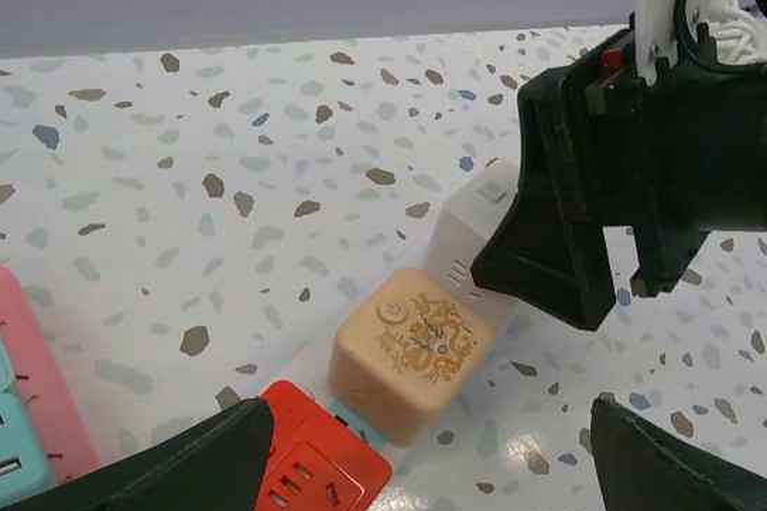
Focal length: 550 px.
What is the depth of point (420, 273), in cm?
25.8
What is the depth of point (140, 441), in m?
0.273
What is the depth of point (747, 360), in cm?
40.9
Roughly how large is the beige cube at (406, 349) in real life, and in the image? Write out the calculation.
Physical size ≈ 7.1 cm
Opposite edges: (358, 411), (450, 296)
Size in pixels = √((450 - 358)² + (411 - 296)²) = 147 px
